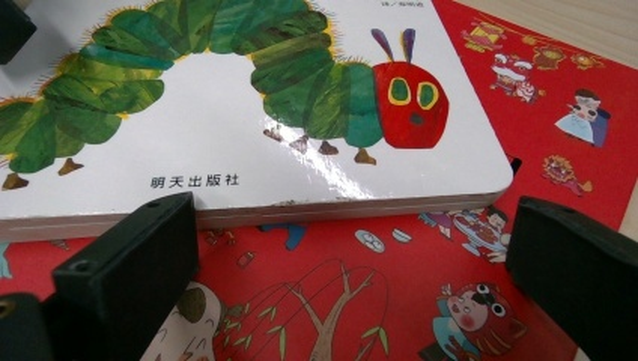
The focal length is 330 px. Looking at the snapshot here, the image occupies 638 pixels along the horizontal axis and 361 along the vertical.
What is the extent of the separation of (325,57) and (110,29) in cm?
7.8

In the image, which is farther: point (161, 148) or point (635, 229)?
point (635, 229)

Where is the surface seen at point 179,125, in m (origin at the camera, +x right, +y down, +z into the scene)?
(-0.040, -0.016, 0.094)

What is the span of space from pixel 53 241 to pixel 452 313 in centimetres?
11.0

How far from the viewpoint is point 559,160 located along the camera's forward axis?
4.61 inches

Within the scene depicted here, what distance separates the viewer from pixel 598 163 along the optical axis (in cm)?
11.7

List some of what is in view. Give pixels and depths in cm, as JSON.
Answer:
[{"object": "red book", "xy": [542, 97], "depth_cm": 13.4}]

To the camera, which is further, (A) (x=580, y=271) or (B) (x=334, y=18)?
(B) (x=334, y=18)

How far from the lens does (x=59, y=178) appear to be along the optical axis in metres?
0.084

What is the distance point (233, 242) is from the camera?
88 mm

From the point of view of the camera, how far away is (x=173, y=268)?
0.070 m

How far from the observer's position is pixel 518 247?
8.0 cm

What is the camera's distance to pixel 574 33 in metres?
0.178

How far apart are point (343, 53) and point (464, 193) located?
6.3 centimetres

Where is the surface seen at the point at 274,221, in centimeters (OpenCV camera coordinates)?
(-1.2, 1.1, 9.0)

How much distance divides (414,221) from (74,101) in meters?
0.108

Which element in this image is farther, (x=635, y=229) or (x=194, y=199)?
(x=635, y=229)

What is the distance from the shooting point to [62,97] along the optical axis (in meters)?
0.098
